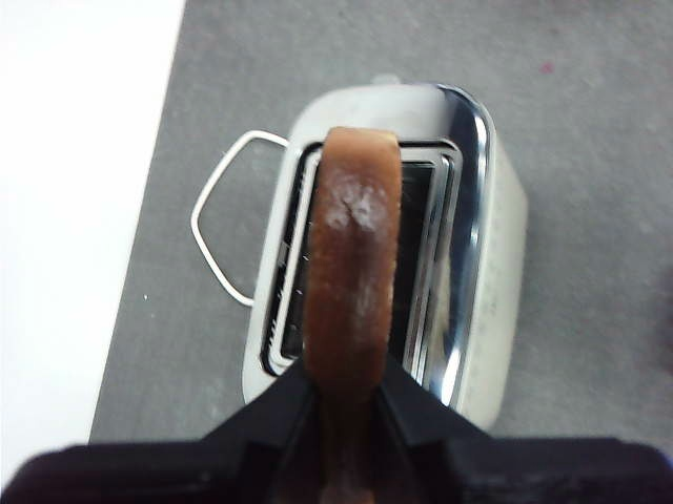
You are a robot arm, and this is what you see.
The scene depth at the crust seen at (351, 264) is 8.8cm.
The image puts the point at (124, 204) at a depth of 66.9cm.
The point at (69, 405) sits 62.5cm from the camera.
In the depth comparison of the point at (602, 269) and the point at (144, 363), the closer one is the point at (602, 269).
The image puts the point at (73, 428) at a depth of 63.3cm.
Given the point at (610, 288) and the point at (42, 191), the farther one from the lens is the point at (42, 191).
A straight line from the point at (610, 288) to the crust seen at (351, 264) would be 38.7cm long.
